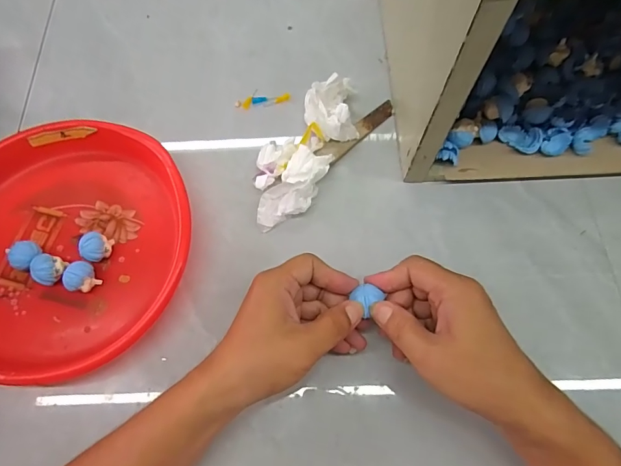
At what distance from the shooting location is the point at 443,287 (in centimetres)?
29.5

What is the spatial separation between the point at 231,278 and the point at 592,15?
473 mm

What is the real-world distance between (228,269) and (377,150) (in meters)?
0.200

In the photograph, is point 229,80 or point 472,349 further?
point 229,80

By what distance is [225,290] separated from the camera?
0.389 meters

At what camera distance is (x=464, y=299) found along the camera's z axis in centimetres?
28.5

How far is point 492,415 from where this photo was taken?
0.273 metres

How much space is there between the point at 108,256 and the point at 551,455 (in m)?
0.386

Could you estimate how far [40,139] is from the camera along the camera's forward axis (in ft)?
1.374

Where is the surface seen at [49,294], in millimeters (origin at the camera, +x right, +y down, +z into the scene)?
(-245, 58, 379)

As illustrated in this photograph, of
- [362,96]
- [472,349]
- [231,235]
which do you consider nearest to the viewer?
[472,349]

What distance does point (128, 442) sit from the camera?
0.276m

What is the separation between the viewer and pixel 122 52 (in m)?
0.497

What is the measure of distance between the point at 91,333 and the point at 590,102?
518 mm

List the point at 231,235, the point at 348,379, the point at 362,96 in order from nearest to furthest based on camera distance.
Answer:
the point at 348,379 → the point at 231,235 → the point at 362,96

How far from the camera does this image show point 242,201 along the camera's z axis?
417mm

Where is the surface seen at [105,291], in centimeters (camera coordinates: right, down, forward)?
(-19.3, 5.4, 38.0)

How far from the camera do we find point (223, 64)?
0.487m

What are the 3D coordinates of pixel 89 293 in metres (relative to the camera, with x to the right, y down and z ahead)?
(-0.206, 0.056, 0.378)

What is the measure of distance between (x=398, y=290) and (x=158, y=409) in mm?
197

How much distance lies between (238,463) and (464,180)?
333 mm

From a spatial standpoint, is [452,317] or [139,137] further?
[139,137]

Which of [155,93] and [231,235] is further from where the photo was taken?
[155,93]
